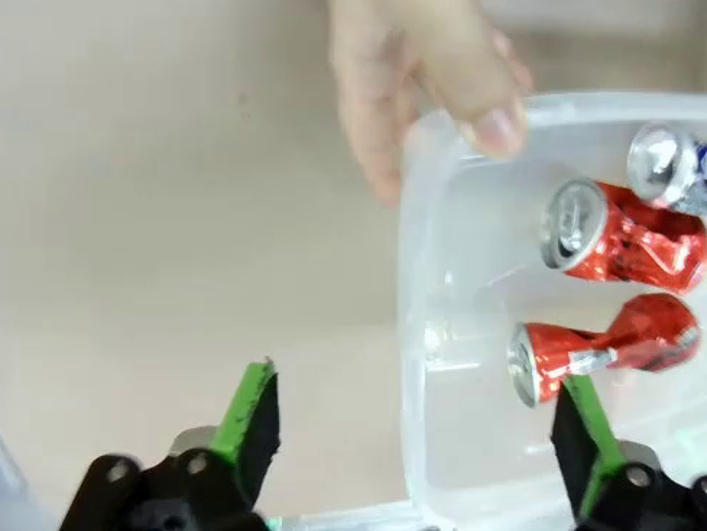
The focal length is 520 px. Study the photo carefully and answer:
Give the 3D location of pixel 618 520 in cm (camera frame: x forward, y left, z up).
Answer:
(8.7, -5.2, -5.2)

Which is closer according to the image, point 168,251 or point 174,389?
point 168,251

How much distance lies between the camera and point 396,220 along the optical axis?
39.2 centimetres

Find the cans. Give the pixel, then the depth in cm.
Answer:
(629, 236), 24.7 cm

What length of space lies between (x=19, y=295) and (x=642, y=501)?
0.452 m

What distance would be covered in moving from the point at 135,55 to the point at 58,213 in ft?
0.440

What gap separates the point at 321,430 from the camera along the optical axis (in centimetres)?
47.3

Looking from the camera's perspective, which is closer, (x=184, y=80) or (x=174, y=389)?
(x=184, y=80)

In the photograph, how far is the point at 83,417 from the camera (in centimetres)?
44.0

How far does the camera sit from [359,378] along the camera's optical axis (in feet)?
1.481

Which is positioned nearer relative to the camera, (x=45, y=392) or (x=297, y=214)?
(x=297, y=214)

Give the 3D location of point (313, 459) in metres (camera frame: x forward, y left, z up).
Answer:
(0.488, 0.041, -0.189)

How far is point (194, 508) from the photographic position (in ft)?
0.309

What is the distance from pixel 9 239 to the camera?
361 millimetres

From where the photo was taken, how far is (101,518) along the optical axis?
0.290 ft

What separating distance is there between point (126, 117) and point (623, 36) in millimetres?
378

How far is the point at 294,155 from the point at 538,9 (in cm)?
20.8

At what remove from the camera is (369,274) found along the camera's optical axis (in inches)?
16.09
